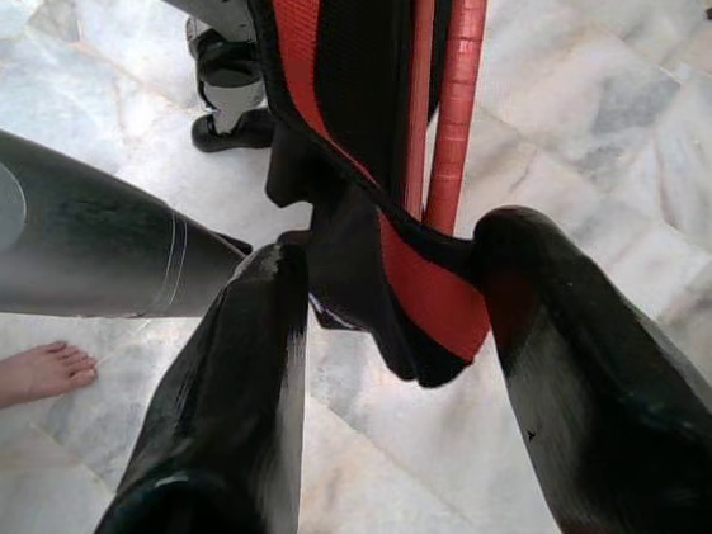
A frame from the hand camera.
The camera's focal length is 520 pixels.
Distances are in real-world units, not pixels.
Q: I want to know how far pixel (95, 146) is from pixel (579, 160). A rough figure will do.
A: 86 centimeters.
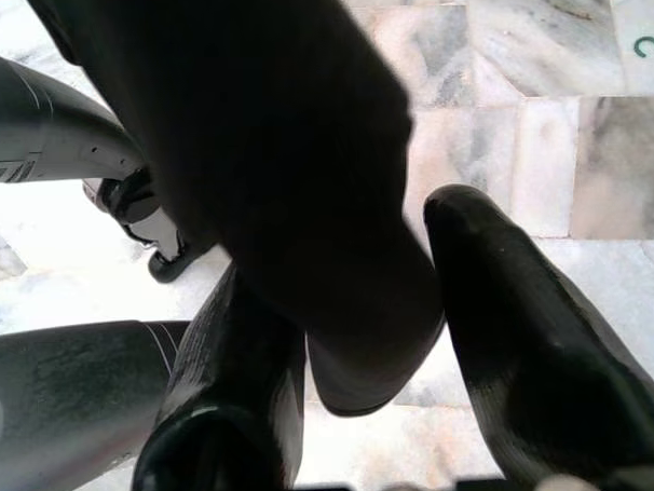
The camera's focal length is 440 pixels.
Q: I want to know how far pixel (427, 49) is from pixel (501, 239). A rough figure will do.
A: 103 centimeters.
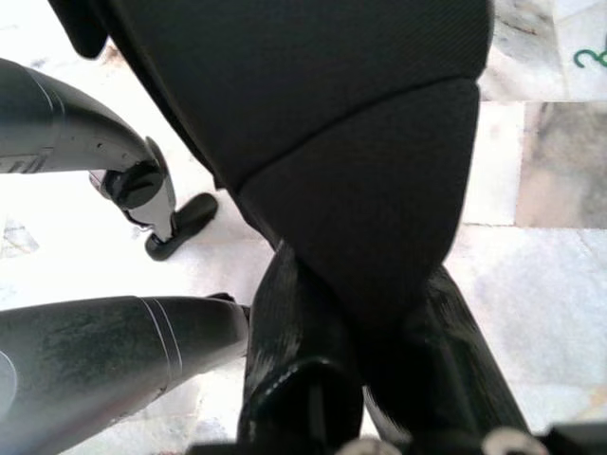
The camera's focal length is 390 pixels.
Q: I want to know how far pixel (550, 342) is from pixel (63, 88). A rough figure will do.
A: 92 centimeters.
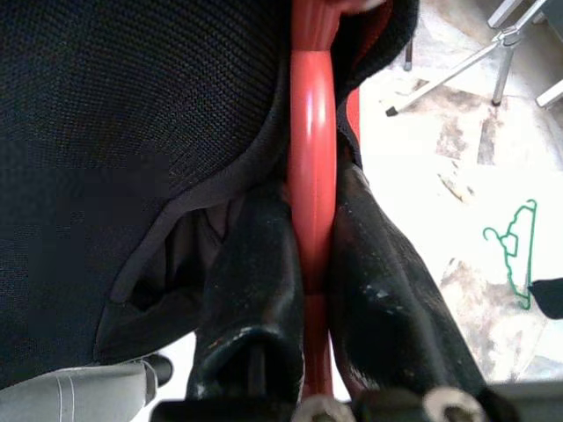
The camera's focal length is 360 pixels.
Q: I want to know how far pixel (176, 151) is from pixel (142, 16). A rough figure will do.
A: 3 centimeters.
